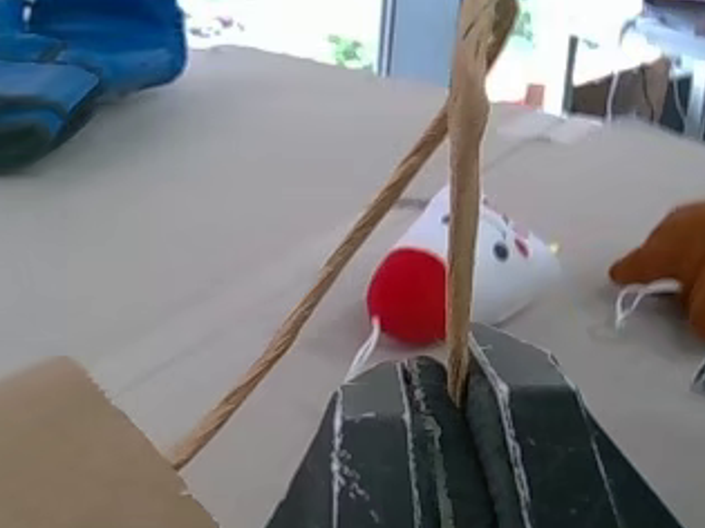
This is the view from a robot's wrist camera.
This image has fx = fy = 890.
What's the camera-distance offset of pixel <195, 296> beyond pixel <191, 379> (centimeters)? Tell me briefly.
6.9 cm, approximately.
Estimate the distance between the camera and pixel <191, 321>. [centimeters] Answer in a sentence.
It's about 39.2 cm away.
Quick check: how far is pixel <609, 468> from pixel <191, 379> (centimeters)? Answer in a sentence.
The distance is about 29.2 cm.
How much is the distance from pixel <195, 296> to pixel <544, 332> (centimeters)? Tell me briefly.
Close to 16.0 cm.
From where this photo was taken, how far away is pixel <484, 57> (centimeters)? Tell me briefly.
Maybe 8.3 cm.
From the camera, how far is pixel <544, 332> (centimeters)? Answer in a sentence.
The depth is 39.8 cm.
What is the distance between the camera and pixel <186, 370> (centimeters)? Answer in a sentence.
It's about 35.2 cm away.
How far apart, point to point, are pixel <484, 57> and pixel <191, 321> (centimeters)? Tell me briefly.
~32.3 cm
